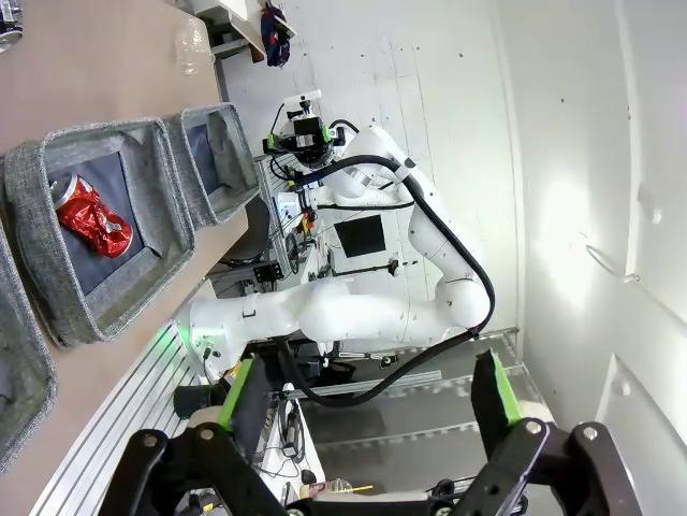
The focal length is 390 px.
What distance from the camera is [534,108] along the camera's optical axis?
2.808 metres

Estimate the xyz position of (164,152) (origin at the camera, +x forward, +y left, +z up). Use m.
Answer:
(0.522, 0.276, 0.168)

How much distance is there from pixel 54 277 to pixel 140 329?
0.222 meters

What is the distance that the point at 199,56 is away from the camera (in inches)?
31.96

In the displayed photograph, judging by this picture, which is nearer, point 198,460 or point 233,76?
point 198,460

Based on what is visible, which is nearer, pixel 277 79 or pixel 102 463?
pixel 102 463

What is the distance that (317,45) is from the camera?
3182mm

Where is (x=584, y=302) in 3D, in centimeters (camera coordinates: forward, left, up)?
(255.8, -178.3, -29.1)

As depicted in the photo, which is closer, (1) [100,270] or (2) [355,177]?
(1) [100,270]

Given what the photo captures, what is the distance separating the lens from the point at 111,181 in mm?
474

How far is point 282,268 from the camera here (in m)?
2.070

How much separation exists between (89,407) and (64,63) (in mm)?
441

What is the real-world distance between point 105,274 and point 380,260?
3307 millimetres

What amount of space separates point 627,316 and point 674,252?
25.61 inches

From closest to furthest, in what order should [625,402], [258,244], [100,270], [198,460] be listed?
[198,460] → [100,270] → [258,244] → [625,402]

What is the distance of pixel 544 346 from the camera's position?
11.436 ft

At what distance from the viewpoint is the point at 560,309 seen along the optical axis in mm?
3006

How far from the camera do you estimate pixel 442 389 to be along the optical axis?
3613 mm

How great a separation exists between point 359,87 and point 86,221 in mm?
3366

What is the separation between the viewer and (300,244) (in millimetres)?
2316

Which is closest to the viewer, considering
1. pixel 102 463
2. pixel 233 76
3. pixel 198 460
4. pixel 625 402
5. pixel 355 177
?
pixel 198 460

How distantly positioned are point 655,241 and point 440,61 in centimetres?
248.3

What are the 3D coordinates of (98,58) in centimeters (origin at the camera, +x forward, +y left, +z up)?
(43.8, 37.6, 30.8)
